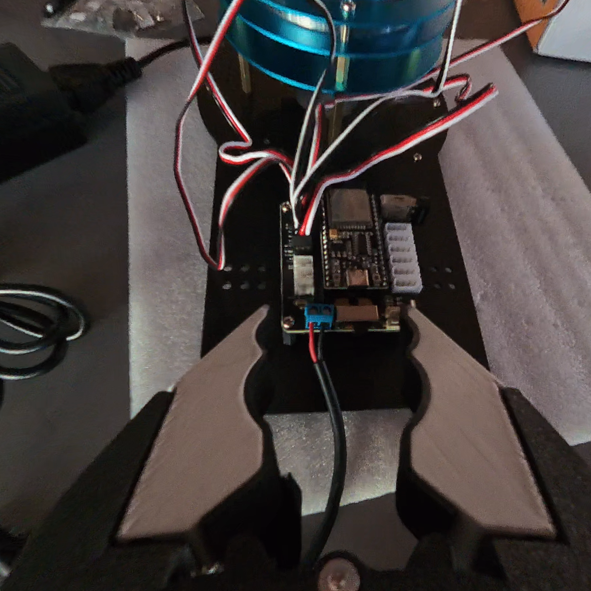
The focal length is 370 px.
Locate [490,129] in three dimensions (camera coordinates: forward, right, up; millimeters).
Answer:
(257, 139, 114)

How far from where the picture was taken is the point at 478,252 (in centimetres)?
20.2

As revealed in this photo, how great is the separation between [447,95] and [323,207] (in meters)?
0.18

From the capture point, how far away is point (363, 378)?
0.16m

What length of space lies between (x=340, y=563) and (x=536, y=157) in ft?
0.93

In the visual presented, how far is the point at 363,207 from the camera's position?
6.47 inches

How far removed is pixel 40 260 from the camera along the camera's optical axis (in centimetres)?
20.3

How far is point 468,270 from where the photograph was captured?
0.641 feet

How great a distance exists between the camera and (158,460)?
0.242ft

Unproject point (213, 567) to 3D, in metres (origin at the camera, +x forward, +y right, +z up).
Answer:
(0.064, -0.014, -0.050)

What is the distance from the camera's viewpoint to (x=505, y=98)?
0.903 ft

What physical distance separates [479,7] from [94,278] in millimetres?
389

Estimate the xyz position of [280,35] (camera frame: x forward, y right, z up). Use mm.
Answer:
(177, -3, 110)

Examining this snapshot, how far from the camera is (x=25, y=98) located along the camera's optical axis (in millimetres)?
215

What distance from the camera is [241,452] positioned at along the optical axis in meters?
0.07
